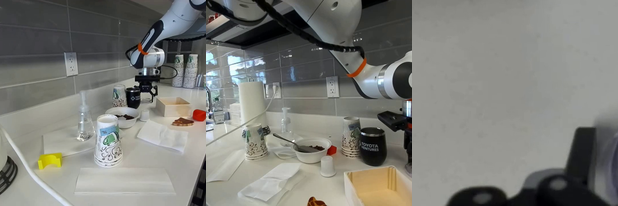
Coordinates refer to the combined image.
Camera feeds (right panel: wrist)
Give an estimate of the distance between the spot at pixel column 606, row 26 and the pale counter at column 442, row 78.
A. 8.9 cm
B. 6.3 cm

B

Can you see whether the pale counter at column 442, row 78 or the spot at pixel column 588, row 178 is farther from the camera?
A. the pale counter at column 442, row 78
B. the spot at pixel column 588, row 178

A

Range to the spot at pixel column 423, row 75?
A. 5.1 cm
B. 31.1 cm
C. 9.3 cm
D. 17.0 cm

D

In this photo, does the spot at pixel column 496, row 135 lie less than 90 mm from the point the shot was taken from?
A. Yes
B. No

B

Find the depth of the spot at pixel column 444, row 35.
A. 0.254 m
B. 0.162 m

B

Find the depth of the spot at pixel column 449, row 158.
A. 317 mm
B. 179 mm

B

